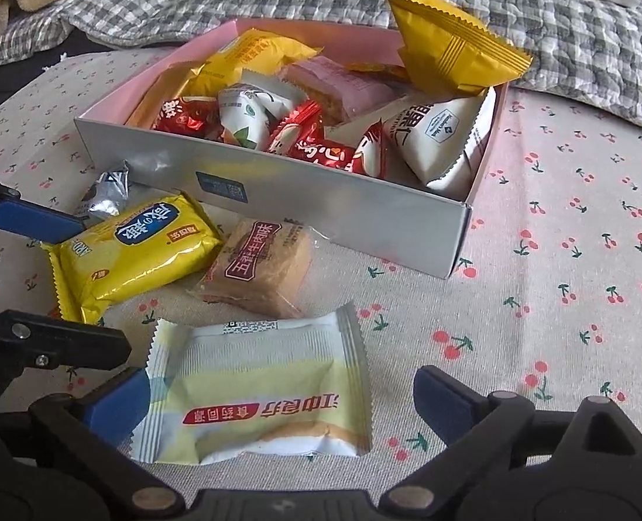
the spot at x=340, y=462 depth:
5.7 in
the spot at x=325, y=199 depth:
7.8 in
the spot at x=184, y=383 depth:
6.0 in
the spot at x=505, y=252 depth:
8.2 in
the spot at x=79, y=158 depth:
12.3 in
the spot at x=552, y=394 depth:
6.2 in
